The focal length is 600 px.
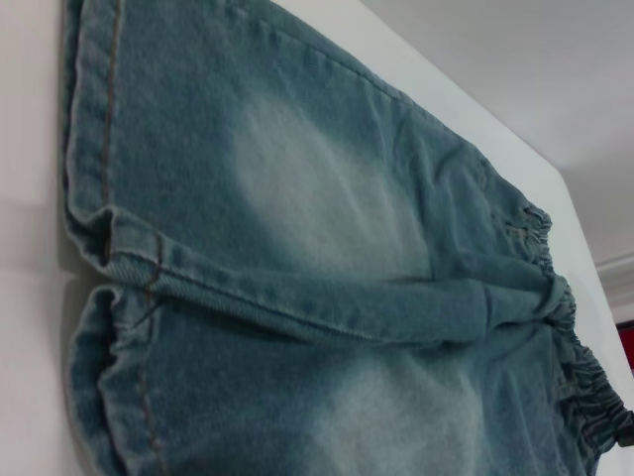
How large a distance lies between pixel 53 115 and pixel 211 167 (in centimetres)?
6.2

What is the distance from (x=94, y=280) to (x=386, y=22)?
375 mm

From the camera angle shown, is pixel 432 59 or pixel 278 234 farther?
pixel 432 59

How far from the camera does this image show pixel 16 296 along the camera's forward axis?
16.8cm

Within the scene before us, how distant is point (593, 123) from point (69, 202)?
635 millimetres

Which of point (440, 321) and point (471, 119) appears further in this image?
point (471, 119)

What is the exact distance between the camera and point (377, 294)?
0.817 feet

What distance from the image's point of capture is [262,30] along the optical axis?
0.984ft

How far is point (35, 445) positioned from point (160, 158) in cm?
10.4

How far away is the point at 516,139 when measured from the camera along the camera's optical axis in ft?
2.27

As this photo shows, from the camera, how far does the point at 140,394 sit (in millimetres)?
178

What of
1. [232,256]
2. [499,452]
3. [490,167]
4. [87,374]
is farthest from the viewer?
[490,167]

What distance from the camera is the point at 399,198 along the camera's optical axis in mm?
374

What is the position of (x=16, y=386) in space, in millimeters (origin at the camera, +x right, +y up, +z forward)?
(-77, -38, 160)

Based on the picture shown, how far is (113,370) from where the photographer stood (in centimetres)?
17.3

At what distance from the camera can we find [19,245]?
173 millimetres

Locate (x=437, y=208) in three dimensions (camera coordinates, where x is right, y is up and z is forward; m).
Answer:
(0.086, 0.021, 0.411)
